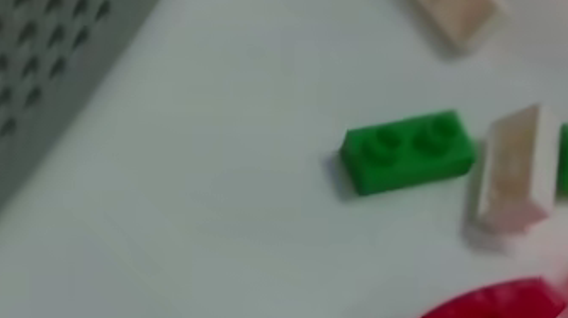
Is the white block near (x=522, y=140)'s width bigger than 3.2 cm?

No

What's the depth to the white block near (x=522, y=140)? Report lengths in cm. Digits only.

27.0

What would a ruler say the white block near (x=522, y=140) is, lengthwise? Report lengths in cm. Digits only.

3.4

